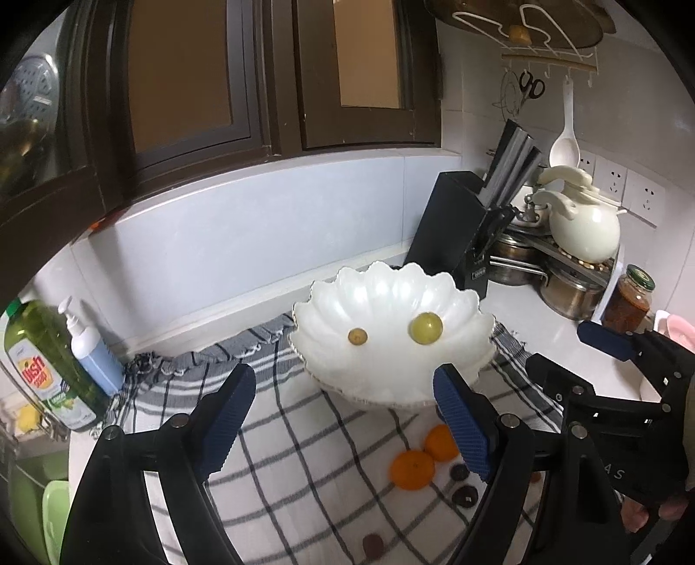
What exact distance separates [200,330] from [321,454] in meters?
0.284

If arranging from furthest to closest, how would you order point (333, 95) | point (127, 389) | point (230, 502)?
point (333, 95) > point (127, 389) > point (230, 502)

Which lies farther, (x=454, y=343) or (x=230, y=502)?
(x=454, y=343)

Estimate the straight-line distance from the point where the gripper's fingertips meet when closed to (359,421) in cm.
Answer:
21.2

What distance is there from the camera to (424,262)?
49.4 cm

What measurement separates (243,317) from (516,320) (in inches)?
19.62

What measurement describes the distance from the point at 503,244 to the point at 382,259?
0.260 m

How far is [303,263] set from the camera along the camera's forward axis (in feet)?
1.545

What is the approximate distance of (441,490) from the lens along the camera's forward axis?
0.717ft

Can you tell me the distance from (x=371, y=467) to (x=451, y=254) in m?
0.348

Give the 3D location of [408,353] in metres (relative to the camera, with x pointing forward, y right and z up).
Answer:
(0.381, 0.094, -0.086)

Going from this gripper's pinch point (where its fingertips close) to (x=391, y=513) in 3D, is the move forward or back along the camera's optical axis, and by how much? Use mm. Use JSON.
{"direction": "forward", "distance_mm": 75}

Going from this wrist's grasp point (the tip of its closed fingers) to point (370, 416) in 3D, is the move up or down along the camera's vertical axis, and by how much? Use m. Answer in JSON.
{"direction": "down", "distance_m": 0.116}

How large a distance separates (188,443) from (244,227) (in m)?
0.368

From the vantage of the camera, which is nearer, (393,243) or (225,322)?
(225,322)

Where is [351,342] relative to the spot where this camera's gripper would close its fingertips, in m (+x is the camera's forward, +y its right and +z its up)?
(0.264, 0.011, -0.036)

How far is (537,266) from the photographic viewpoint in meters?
0.455

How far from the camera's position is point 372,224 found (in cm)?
50.4

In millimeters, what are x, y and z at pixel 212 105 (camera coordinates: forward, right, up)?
(364, -249, 357)

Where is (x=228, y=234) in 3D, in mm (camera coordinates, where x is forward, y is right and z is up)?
(373, -177, 93)

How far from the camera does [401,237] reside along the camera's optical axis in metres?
0.562

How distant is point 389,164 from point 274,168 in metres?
0.213

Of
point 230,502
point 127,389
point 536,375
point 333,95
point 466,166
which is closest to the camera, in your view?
point 536,375

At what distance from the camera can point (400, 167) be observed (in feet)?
1.532

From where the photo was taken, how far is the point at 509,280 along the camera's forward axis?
0.509 meters

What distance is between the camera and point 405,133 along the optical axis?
0.504m
